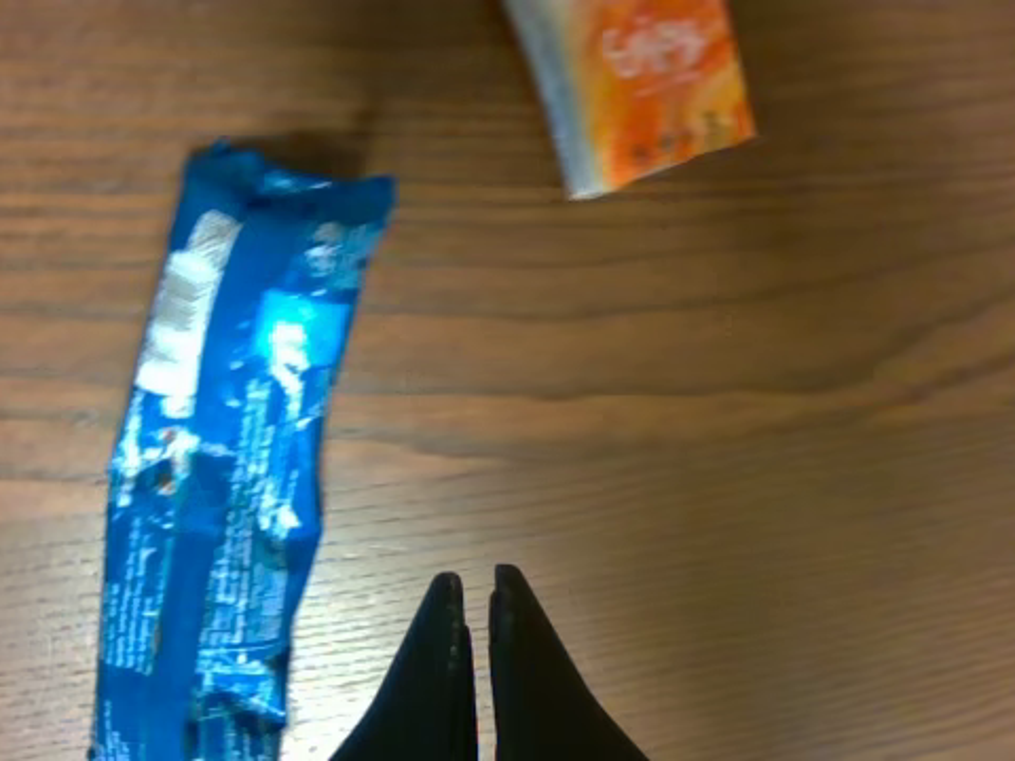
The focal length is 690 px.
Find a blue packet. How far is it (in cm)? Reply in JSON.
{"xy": [278, 231], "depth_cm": 16.8}
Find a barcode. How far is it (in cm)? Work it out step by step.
Pixel: (193, 275)
Edges: (162, 395), (212, 211)
Apparent size = sqrt((212 - 162)^2 + (395 - 211)^2) = 191 px
Real size ≈ 4.9 cm
Distance = focal length * real size / apparent size = 690 * 4.9 / 191 = 17.7 cm
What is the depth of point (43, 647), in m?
0.206
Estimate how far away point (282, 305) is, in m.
0.172
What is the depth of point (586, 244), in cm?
22.0
